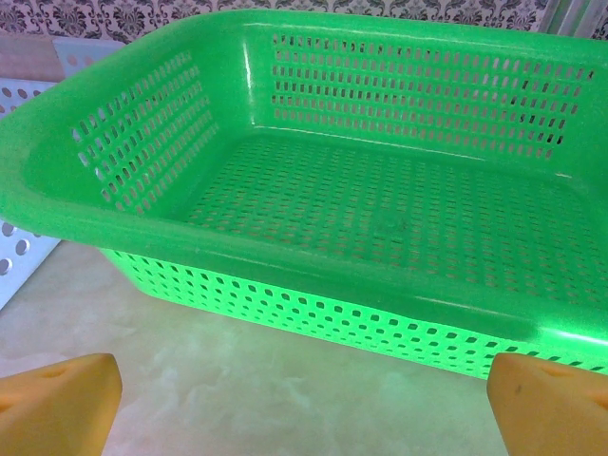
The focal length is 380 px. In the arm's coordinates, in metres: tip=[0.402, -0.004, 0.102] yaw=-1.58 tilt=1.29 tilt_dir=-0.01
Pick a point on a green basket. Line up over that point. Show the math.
Green basket: at (285, 256)
Spot straight below the gripper: below the image
Error right in the image: about -0.006 m
Error up in the image: about 0.036 m
Image right, in the arm's axes = (cos(yaw), sin(yaw)) = (cos(-1.58), sin(-1.58)) = (-0.009, -1.000)
Image up, in the arm's axes = (-sin(yaw), cos(yaw)) = (1.000, -0.009)
Move = error right * image right + error up * image up = -0.006 * (-0.009, -1.000) + 0.036 * (1.000, -0.009) = (0.036, 0.006) m
Goal = tip + move = (0.402, -0.004) + (0.036, 0.006) = (0.438, 0.002) m
Length of the move = sqrt(0.036^2 + 0.006^2) = 0.036 m
Lined up before moving (within 0.02 m)? 0.036 >= 0.02, so no
